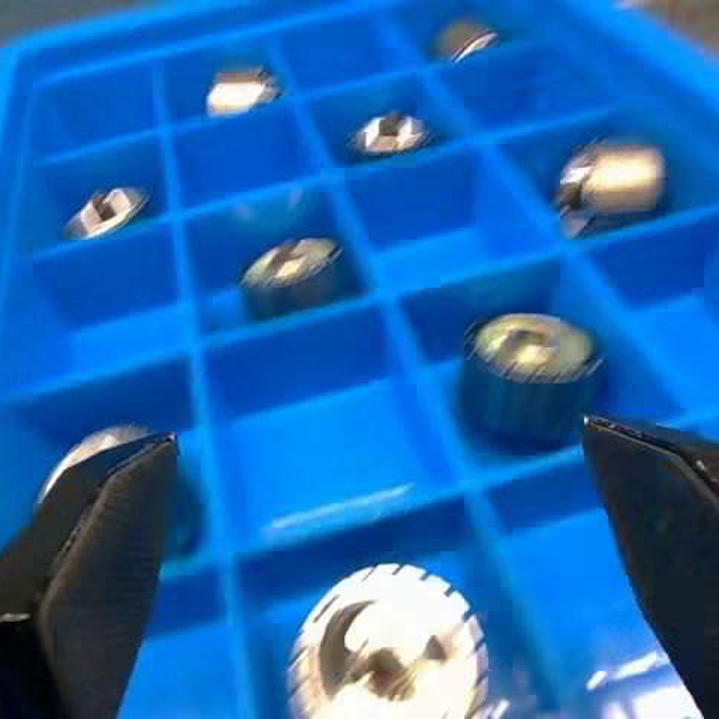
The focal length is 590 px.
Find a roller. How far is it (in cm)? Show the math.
Position in the image: (388, 650)
Opposite edges: (295, 641), (484, 641)
Size in the image = 484 - 295 = 189 px
Physical size ≈ 3.7 cm
Depth = focal length × physical size / size in the image = 590 × 3.7 / 189 = 11.6 cm
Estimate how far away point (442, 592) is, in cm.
11.8
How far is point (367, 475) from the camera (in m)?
0.16
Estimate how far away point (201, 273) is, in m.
0.20
